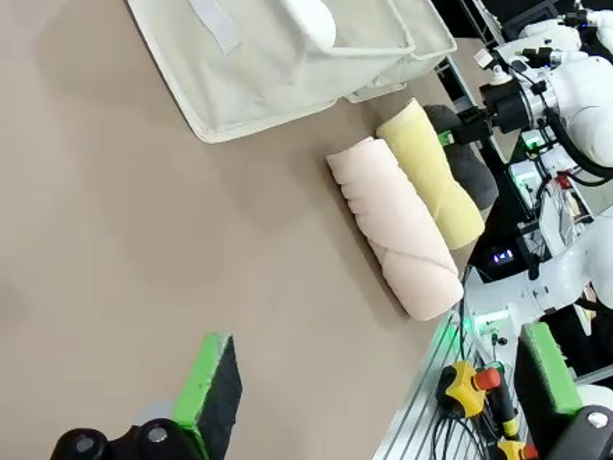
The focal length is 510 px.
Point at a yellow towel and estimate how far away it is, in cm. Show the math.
Pixel: (408, 134)
Opposite edges: (396, 116), (474, 239)
Size in pixels = sqrt((474 - 396)^2 + (239 - 116)^2) = 146 px
Actual size: about 21.2 cm
Depth = focal length * actual size / size in pixels = 510 * 21.2 / 146 = 74.1 cm
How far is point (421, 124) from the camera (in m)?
0.705
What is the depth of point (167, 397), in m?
0.285
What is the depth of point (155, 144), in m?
0.366
